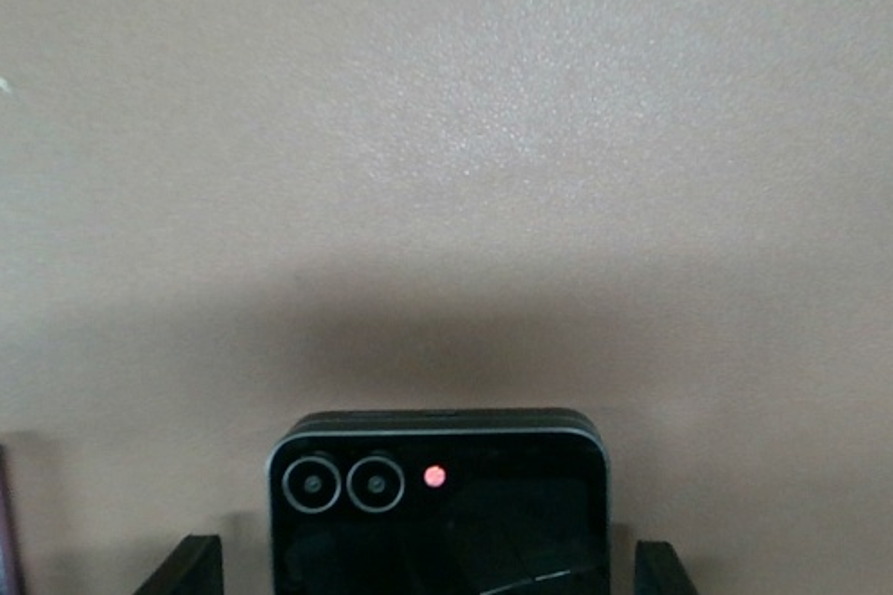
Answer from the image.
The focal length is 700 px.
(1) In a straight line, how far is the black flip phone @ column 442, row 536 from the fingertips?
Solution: 2.2 cm.
